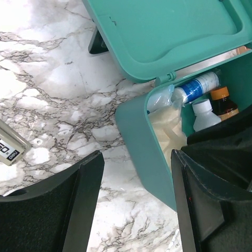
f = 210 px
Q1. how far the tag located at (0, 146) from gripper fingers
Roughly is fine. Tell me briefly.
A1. My estimate: 162 millimetres.

